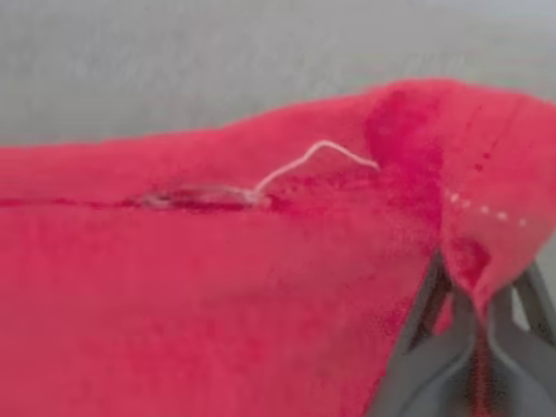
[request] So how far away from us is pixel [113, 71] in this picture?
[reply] About 28.6cm from the camera.
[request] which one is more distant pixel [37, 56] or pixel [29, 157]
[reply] I think pixel [37, 56].
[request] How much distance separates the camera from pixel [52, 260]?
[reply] About 22.8cm from the camera.
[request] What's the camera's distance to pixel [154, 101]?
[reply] Its depth is about 27.4cm.
